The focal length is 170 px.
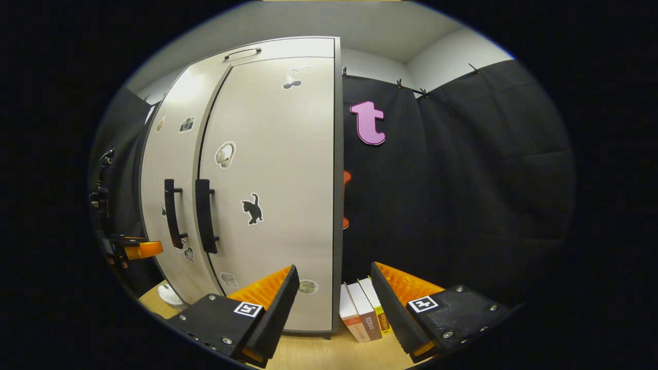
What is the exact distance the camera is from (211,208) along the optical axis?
0.233 metres

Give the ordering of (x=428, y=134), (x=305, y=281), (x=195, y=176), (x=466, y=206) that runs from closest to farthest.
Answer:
(x=195, y=176) < (x=305, y=281) < (x=466, y=206) < (x=428, y=134)

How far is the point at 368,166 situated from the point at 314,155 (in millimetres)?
423

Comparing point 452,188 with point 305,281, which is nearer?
point 305,281

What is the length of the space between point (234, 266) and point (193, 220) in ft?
0.415

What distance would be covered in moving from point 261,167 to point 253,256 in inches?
6.87

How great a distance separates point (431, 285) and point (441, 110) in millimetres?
1026

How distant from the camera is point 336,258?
25.7 cm

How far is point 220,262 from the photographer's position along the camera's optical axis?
237mm

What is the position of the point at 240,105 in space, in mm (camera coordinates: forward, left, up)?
(235, 168, 179)

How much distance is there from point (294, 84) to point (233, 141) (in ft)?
0.545

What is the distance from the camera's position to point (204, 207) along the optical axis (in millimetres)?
199

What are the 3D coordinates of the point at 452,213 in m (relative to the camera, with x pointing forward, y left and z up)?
(0.625, -0.597, -0.134)

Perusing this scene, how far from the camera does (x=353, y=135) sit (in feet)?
2.060

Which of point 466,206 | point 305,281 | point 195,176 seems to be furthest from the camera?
point 466,206

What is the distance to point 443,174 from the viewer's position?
2.291ft

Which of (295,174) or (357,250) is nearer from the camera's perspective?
(295,174)

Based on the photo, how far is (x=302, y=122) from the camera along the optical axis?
24.7 centimetres

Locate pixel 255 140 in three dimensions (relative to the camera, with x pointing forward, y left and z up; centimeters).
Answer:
(24.0, 12.2, 9.1)

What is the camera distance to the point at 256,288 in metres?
0.093

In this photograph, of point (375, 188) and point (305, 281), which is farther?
point (375, 188)

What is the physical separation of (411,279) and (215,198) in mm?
301

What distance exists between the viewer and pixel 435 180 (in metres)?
0.731
